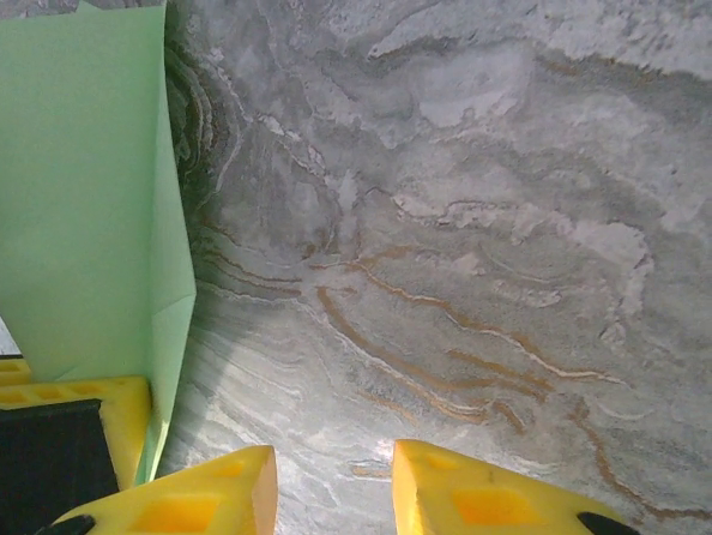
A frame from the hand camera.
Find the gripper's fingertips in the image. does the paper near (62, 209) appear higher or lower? higher
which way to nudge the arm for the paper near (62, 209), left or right left
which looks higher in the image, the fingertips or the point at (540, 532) the fingertips
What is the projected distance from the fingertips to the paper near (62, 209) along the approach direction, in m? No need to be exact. 0.08
